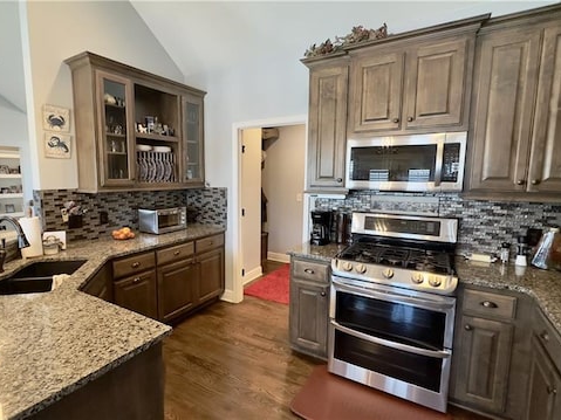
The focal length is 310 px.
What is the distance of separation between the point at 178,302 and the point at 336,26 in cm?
302

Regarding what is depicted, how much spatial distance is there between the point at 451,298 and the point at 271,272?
314 cm

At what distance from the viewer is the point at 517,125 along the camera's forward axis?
2.13 m

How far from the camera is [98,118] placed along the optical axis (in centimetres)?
257

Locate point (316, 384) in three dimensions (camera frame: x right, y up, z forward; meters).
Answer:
(0.26, -1.30, 2.36)

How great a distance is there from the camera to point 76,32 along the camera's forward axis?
262 cm

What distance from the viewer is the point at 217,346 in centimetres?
279

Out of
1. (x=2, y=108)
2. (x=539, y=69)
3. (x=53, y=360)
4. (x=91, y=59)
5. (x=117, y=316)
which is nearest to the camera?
(x=53, y=360)

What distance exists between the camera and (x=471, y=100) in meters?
2.21

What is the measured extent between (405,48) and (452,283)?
163 cm

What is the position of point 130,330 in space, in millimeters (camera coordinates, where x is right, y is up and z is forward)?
(-585, -469, 1149)

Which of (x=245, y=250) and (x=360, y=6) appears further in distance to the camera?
(x=245, y=250)

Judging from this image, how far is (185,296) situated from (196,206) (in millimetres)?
1192

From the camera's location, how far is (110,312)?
1.29 meters

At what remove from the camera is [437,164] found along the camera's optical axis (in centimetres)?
229

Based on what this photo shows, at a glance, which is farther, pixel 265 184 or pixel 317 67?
pixel 265 184

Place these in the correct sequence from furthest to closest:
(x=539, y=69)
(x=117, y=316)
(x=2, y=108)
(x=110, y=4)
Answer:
(x=2, y=108) → (x=110, y=4) → (x=539, y=69) → (x=117, y=316)

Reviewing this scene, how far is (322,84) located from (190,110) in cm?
168

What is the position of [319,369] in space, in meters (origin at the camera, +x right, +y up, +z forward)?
(0.30, -1.28, 2.54)

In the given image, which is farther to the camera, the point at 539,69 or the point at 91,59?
the point at 91,59

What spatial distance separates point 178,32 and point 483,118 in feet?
9.69

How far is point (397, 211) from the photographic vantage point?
9.04 feet

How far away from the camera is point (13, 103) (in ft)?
16.7
